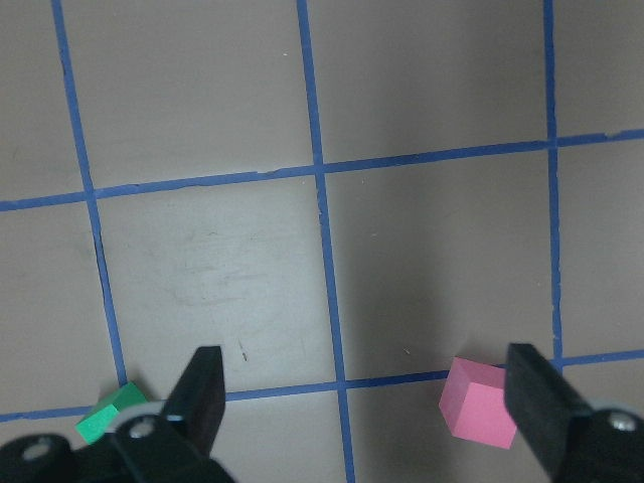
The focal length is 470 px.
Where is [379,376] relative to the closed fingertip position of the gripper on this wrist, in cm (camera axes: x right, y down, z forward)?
(4.3, 11.1, 35.4)

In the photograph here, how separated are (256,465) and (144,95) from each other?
41.5cm

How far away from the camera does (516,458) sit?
1.739ft

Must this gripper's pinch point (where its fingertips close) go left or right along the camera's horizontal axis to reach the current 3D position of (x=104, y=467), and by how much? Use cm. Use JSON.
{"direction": "left", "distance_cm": 5.7}

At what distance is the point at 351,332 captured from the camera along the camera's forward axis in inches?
19.91

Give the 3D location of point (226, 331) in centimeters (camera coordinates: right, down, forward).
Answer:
(-11.1, 9.8, 50.5)

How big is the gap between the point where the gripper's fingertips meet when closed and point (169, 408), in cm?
7.0

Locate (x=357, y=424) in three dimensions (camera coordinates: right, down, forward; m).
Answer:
(0.031, 0.205, 0.522)

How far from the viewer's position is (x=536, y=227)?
0.490m

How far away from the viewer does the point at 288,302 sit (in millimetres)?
500

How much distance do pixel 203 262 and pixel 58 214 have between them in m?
0.156

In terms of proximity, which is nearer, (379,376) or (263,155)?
(263,155)

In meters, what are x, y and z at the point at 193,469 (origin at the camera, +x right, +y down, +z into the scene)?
(-0.023, 0.039, 0.080)

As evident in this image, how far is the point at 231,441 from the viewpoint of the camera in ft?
1.720

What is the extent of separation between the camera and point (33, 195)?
48.1 centimetres

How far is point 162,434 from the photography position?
0.321 ft

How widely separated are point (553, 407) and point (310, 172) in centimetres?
39.0

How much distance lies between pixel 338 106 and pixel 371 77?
4.3 cm

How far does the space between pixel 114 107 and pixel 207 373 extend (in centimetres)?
42.2

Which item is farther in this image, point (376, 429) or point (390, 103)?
point (376, 429)

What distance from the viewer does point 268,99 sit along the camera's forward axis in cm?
46.8

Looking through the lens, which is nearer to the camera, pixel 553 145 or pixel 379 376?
pixel 553 145

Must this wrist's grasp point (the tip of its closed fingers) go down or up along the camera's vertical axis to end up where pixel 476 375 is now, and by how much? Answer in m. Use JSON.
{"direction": "down", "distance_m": 0.097}

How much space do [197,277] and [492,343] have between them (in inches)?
12.74

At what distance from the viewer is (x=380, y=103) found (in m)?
0.469
